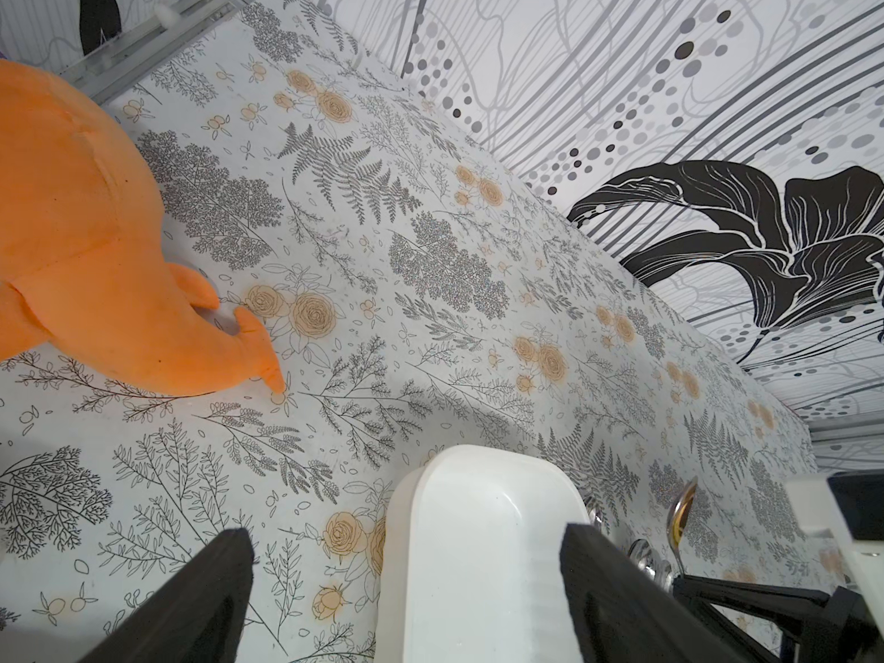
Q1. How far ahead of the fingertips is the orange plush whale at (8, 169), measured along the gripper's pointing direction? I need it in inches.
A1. 5

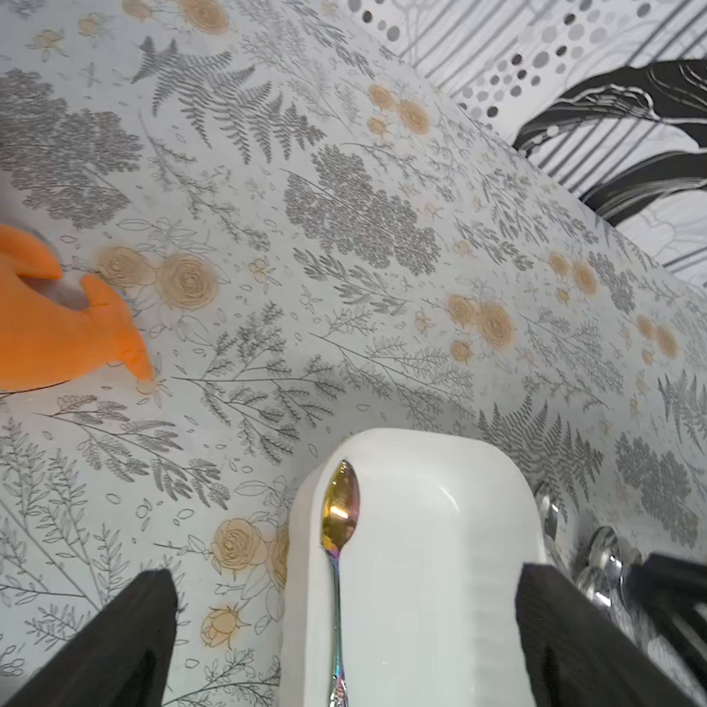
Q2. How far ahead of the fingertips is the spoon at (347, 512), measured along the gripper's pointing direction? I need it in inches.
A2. 6

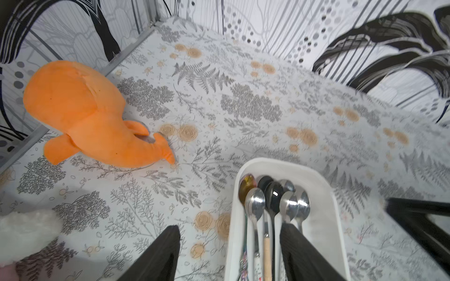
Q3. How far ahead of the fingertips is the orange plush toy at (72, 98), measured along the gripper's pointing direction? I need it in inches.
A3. 6

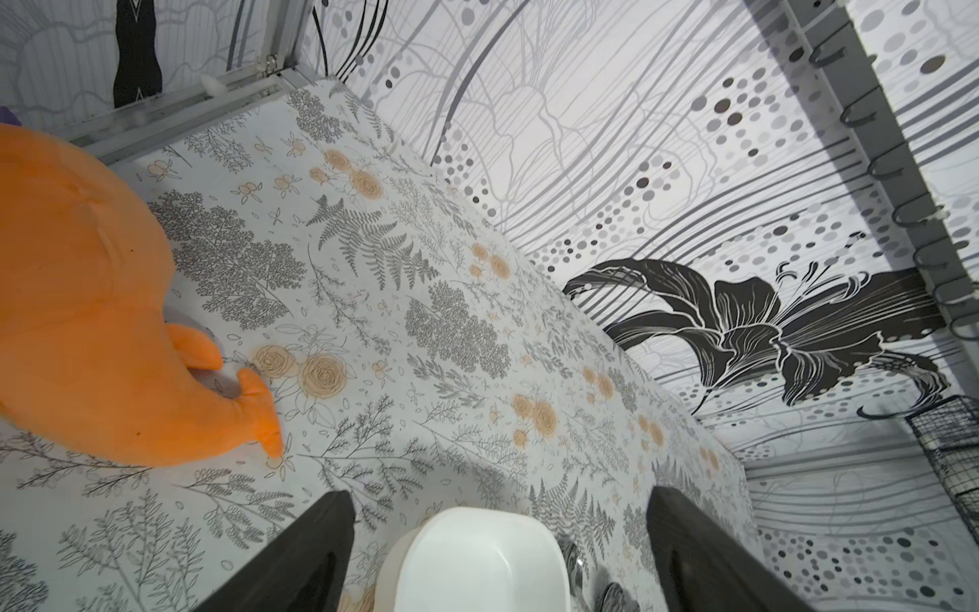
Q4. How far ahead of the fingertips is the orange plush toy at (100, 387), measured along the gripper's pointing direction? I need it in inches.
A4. 3

